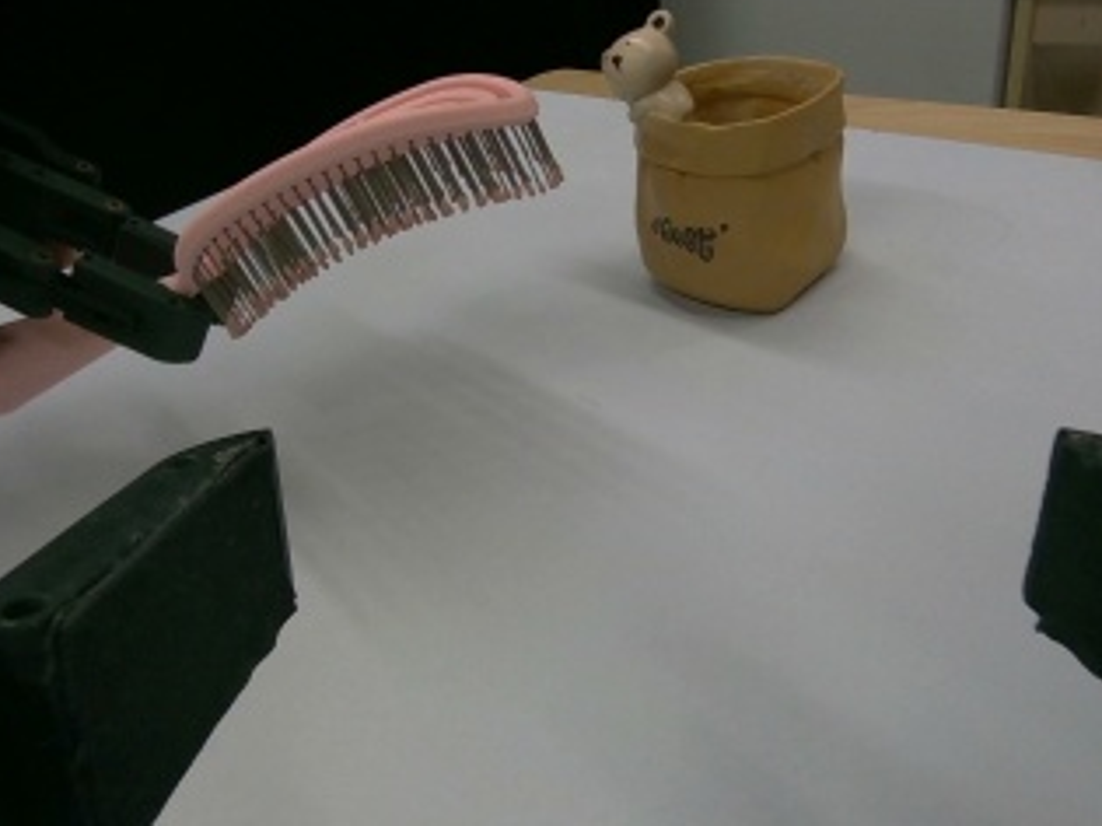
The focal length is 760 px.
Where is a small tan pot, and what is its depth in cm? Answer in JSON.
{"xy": [739, 204], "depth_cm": 26.9}
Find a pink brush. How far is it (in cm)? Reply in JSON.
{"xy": [442, 152], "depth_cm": 20.3}
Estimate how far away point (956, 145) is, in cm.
38.0
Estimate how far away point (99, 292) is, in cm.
22.7
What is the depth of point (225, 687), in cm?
7.7
